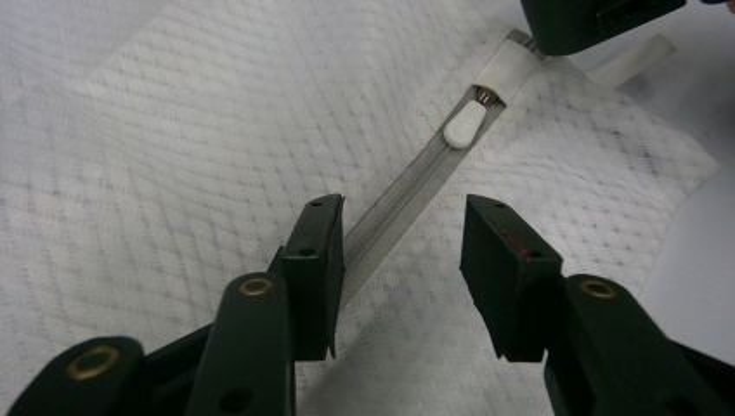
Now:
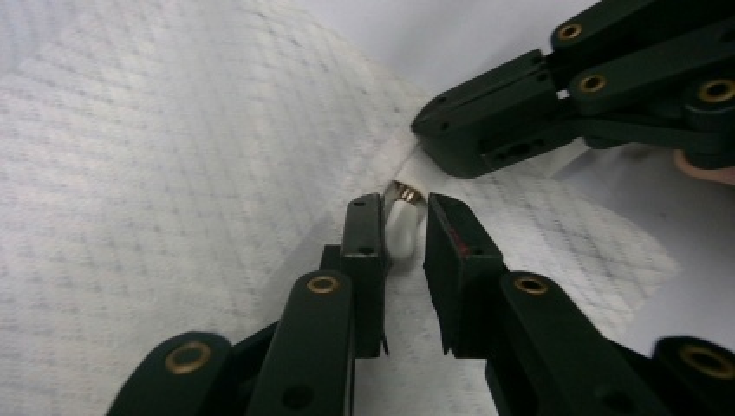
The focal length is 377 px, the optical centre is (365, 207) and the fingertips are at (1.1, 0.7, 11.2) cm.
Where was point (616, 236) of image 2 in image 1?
[665, 137]
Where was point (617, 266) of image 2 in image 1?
[663, 163]
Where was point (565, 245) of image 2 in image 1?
[618, 146]
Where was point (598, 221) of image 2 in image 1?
[648, 125]
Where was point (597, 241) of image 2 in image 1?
[647, 142]
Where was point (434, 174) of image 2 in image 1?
[516, 71]
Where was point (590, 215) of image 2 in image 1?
[641, 121]
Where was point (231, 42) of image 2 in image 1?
out of view
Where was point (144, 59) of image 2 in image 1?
out of view
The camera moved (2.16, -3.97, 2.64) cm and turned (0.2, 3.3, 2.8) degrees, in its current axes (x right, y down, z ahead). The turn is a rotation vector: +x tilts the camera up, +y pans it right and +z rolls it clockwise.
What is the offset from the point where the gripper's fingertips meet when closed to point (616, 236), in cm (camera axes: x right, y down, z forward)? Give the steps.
In image 1: (665, 137)
Lens distortion: small
Without the rotation = (665, 137) rotated by (-0.2, -3.3, -2.8) degrees = (627, 128)
Shift in y = 128 - 236 = -108 px
Pixels from centre = 128 - 207 = -79 px
Depth = (focal length * move down - pixels from centre * move ahead) / shift = (377 * (-3.97) - (-79) * 2.64) / (-108) = (-1496.69 - (-208.56)) / (-108) = -1288.13 / (-108) = 11.9 cm
Right of the camera = (x - centre x) * depth / focal length = (616 - 365) * 11.9 / 377 = 7.9 cm
Down from the camera = (y - centre y) * depth / focal length = (236 - 207) * 11.9 / 377 = 0.9 cm
Offset = (right, down, depth) - fingertips = (7.9, 0.9, 11.9) - (1.1, 0.7, 11.2) = (6.8, 0.2, 0.7) cm
Between the fingers? no
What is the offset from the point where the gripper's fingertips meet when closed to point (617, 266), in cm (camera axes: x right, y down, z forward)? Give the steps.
In image 1: (663, 163)
Lens distortion: small
Without the rotation = (663, 163) rotated by (-0.2, -3.3, -2.8) degrees = (627, 153)
Shift in y = 153 - 266 = -113 px
Pixels from centre = 153 - 207 = -54 px
Depth = (focal length * move down - pixels from centre * move ahead) / shift = (377 * (-3.97) - (-54) * 2.64) / (-113) = (-1496.69 - (-142.56)) / (-113) = -1354.13 / (-113) = 12.0 cm
Right of the camera = (x - centre x) * depth / focal length = (617 - 365) * 12.0 / 377 = 8.0 cm
Down from the camera = (y - centre y) * depth / focal length = (266 - 207) * 12.0 / 377 = 1.9 cm
Offset = (right, down, depth) - fingertips = (8.0, 1.9, 12.0) - (1.1, 0.7, 11.2) = (6.9, 1.2, 0.8) cm
Between the fingers? no
